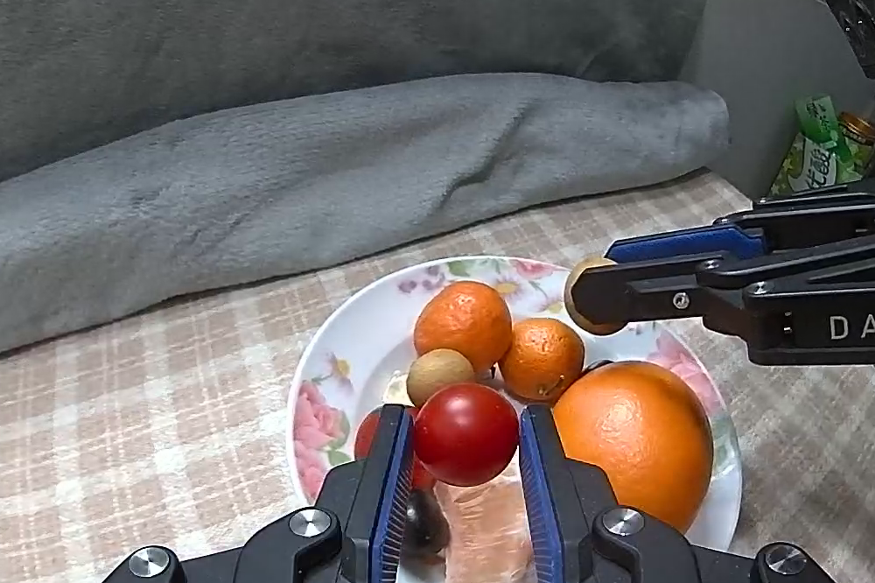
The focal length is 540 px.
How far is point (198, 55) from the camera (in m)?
0.230
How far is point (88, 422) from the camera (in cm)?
19.0
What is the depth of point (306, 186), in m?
0.275
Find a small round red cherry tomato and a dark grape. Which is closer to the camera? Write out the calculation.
Small round red cherry tomato: pixel (466, 433), depth ≈ 12.0 cm
Dark grape: pixel (427, 521), depth ≈ 15.7 cm
Comparison: 12.0 < 15.7
Answer: small round red cherry tomato
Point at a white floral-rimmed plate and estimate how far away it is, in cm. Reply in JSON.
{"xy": [338, 344], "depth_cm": 21.2}
